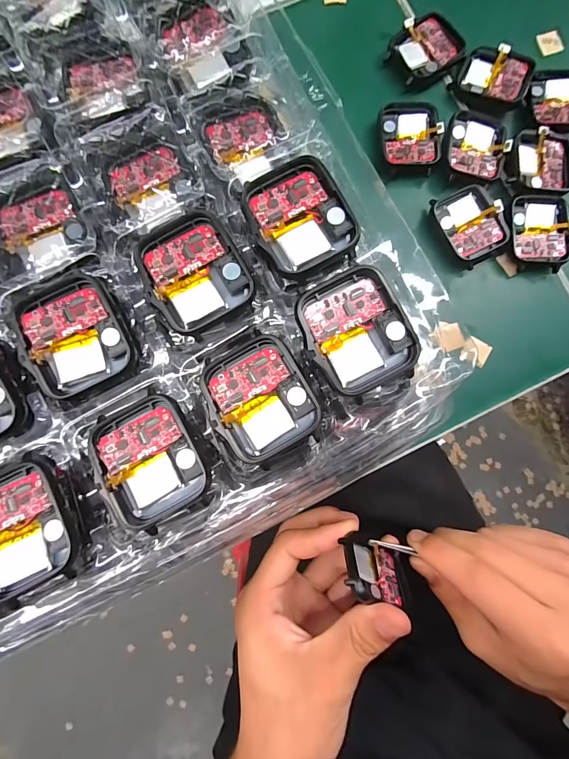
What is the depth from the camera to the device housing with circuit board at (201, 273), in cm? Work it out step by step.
Edge pixels: (166, 224), (220, 322)
True size parallel to the image plane ≈ 4.5 cm
Size in the image = sqrt((220 - 166)^2 + (322 - 224)^2) = 112 px
Focal length ≈ 350 px
Depth = focal length * true size / size in the image = 350 * 4.5 / 112 = 14.1 cm
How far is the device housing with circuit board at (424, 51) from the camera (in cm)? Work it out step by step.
Edge pixels: (398, 73), (451, 24)
True size parallel to the image plane ≈ 4.6 cm
Size in the image = sqrt((451 - 398)^2 + (73 - 24)^2) = 72 px
Depth = focal length * true size / size in the image = 350 * 4.6 / 72 = 22.4 cm
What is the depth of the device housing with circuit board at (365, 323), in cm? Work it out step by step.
Edge pixels: (328, 280), (383, 385)
True size parallel to the image plane ≈ 4.5 cm
Size in the image = sqrt((383 - 328)^2 + (385 - 280)^2) = 119 px
Depth = focal length * true size / size in the image = 350 * 4.5 / 119 = 13.2 cm
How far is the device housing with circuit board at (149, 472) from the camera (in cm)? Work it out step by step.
Edge pixels: (121, 412), (174, 515)
True size parallel to the image plane ≈ 4.4 cm
Size in the image = sqrt((174 - 121)^2 + (515 - 412)^2) = 116 px
Depth = focal length * true size / size in the image = 350 * 4.4 / 116 = 13.3 cm
